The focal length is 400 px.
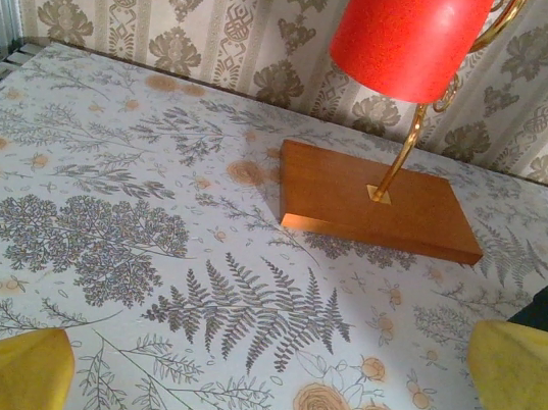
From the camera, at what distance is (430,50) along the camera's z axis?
0.743 ft

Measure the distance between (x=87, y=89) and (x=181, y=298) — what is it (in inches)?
11.41

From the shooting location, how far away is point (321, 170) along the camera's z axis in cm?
43.1

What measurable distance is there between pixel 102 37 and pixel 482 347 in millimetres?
552

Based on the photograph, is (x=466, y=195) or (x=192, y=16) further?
(x=466, y=195)

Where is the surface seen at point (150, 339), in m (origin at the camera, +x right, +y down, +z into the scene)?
(-0.084, 0.091, 0.267)

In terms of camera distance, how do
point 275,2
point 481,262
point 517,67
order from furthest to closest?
1. point 517,67
2. point 275,2
3. point 481,262

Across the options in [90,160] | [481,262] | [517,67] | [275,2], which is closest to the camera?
[90,160]

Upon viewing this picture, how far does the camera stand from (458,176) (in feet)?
1.79

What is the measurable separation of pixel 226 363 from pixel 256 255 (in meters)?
0.10

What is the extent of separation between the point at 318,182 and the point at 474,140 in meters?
0.29

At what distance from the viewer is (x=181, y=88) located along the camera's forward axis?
50.2 cm

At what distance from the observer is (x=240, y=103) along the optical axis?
516mm

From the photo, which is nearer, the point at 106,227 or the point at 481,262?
the point at 106,227

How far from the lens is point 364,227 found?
0.39m

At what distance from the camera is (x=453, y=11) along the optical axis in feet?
0.70

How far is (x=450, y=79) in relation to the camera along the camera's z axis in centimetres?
25.2

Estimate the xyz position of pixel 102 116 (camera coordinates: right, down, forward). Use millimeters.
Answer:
(-183, -94, 416)

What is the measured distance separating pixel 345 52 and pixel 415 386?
245mm

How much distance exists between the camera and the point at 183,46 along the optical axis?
506 mm

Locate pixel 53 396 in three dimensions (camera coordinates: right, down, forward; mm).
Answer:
(-49, 43, 87)

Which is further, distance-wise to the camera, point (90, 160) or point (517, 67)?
point (517, 67)

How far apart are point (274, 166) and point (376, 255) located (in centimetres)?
14.5
